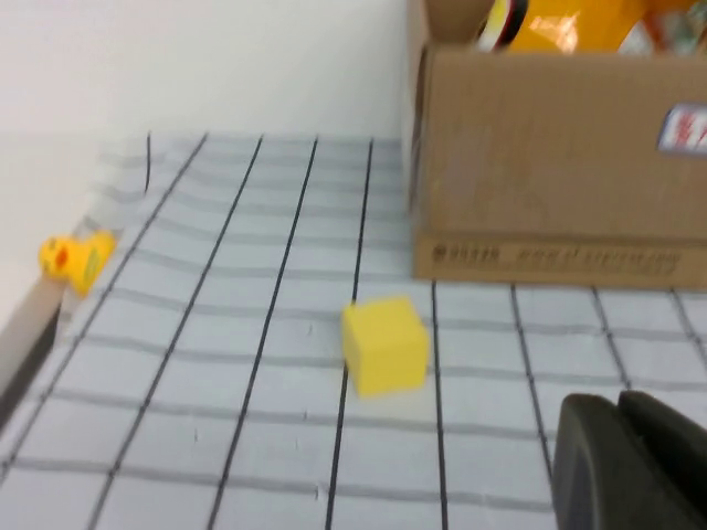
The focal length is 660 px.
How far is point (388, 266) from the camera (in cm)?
44.3
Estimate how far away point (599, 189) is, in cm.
37.2
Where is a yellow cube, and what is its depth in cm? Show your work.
Position in the image: (387, 341)
Edge pixels: (378, 300), (393, 390)
Span in pixels = √((393 − 378)² + (390 − 300)²) = 91 px
True span ≈ 4.7 cm
Depth = focal length × true span ÷ span in pixels = 660 × 4.7 ÷ 91 = 34.1 cm
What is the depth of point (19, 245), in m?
0.479
